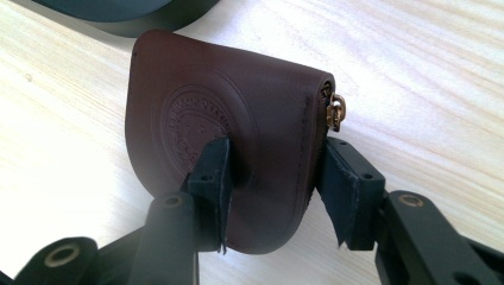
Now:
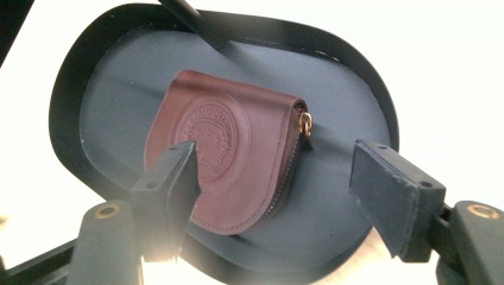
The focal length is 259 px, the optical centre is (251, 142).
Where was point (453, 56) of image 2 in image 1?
out of view
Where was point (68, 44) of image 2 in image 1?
out of view
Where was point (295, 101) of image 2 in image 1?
moved
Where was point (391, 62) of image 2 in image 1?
out of view
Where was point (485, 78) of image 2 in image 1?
out of view
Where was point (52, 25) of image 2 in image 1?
out of view
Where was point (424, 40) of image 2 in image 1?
out of view
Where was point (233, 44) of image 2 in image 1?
out of view
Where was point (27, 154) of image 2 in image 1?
out of view
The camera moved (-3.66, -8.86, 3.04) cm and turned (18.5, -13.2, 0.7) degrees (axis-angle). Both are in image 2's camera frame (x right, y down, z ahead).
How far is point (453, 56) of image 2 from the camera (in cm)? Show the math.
Same point in image 1: out of view, so can't triangulate
Estimated depth ≈ 14.0 cm
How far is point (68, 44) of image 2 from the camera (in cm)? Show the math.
Same point in image 1: out of view, so can't triangulate
Estimated depth ≈ 31.0 cm
